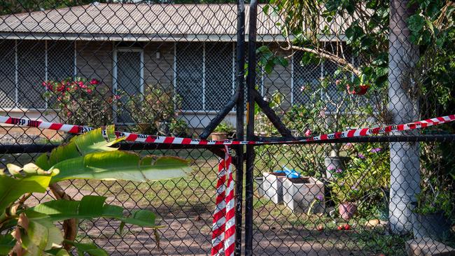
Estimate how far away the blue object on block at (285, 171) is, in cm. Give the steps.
Edges: (275, 170), (298, 177)
Actual size ≈ 30.8 cm
Size in the image = √((298 − 275)² + (177 − 170)²) = 24 px
Focal length ≈ 540 px
Depth = focal length × actual size / size in the image = 540 × 30.8 / 24 = 693.0 cm
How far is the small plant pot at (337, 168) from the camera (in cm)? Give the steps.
Edges: (324, 160), (349, 160)
Actual size ≈ 31.9 cm
Size in the image = 349 − 324 = 25 px
Depth = focal length × actual size / size in the image = 540 × 31.9 / 25 = 689.0 cm
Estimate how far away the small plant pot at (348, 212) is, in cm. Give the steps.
Edges: (337, 208), (357, 208)
Actual size ≈ 21.6 cm
Size in the image = 357 − 337 = 20 px
Depth = focal length × actual size / size in the image = 540 × 21.6 / 20 = 583.2 cm
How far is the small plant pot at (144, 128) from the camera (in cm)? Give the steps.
Edges: (136, 126), (150, 126)
Actual size ≈ 24.8 cm
Size in the image = 150 − 136 = 14 px
Depth = focal length × actual size / size in the image = 540 × 24.8 / 14 = 956.6 cm
